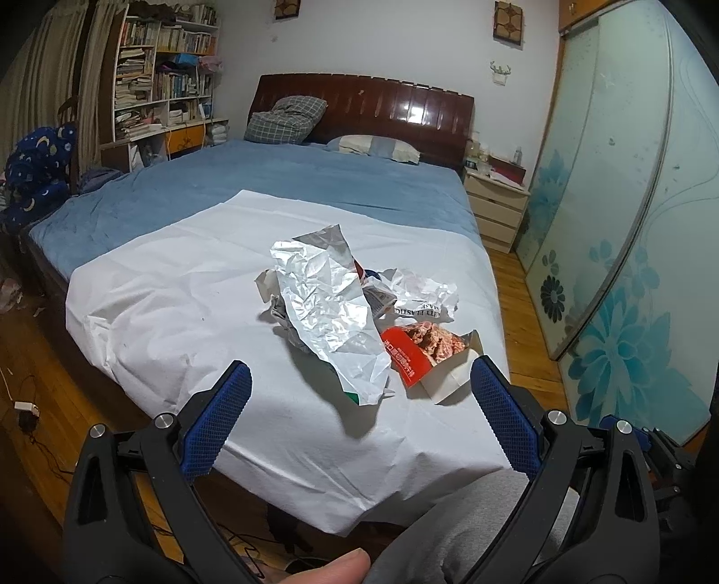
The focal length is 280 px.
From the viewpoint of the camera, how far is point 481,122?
5.527 ft

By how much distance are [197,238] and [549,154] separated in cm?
215.1

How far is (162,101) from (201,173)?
4.749 ft

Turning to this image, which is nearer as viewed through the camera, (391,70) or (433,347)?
(433,347)

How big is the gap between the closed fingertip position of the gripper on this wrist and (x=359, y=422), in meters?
0.131

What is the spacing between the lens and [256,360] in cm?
27.6

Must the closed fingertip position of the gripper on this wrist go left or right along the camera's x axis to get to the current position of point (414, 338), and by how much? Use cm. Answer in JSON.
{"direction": "right", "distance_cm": 6.0}

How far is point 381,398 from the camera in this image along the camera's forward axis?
0.840 feet

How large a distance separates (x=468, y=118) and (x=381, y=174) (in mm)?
1071

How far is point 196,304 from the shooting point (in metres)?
0.358

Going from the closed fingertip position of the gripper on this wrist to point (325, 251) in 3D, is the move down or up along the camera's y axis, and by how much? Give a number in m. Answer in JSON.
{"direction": "up", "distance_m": 0.075}

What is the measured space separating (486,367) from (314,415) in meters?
0.180

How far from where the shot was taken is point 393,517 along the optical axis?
8.83 inches

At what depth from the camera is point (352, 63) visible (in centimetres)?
165.9

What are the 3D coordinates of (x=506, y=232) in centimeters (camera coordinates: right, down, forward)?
(106.2, -40.1, 176.5)

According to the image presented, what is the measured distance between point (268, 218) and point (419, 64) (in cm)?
187.8

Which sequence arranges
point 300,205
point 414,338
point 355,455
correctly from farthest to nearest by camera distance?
point 300,205, point 414,338, point 355,455

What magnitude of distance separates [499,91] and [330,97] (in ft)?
4.324

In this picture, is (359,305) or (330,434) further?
(359,305)

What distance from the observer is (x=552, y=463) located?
0.048 metres

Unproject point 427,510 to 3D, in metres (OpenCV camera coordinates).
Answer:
(0.075, 0.241, 0.222)

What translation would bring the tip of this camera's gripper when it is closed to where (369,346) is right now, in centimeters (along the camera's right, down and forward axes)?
(1.1, 2.3, 14.1)

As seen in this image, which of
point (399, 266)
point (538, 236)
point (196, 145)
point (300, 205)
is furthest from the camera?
point (196, 145)

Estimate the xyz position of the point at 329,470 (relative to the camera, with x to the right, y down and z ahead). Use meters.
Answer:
(-0.026, 0.164, 0.210)

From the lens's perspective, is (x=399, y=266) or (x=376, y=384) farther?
(x=399, y=266)

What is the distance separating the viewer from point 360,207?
0.826 meters

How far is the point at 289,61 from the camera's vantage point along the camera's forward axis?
1727 mm
